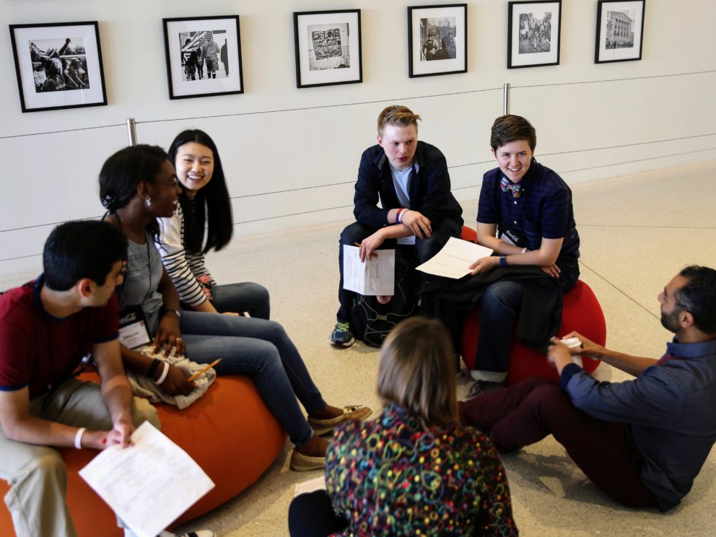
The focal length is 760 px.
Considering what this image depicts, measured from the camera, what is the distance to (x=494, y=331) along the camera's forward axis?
388cm

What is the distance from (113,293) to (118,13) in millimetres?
3916

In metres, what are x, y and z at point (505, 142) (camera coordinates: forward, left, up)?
(3.93, -0.76, 0.65)

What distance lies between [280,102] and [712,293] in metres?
4.85

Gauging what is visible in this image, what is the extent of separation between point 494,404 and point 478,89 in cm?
511

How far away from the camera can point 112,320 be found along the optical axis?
286cm

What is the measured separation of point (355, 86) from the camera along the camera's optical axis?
23.5 ft

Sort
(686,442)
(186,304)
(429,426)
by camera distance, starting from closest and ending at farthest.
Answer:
1. (429,426)
2. (686,442)
3. (186,304)

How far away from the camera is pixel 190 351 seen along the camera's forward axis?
3.27 metres

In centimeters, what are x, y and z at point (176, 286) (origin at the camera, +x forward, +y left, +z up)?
(371, 89, -9)

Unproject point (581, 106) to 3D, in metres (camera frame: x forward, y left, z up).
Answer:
(8.37, -2.45, 1.78)

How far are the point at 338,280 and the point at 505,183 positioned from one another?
2.13 m

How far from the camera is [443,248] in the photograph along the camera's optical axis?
14.5 ft

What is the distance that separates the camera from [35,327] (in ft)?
8.31

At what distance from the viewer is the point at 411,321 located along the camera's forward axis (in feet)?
6.95

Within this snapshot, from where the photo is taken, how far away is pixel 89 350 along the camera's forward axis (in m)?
2.91

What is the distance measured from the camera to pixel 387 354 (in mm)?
2062

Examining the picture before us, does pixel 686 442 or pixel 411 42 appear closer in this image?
pixel 686 442

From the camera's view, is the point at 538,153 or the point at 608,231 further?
the point at 538,153

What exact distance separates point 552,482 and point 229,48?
471 centimetres

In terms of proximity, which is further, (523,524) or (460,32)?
(460,32)

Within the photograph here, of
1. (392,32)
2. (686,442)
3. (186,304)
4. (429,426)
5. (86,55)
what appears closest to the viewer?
(429,426)

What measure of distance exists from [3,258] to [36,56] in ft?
5.38
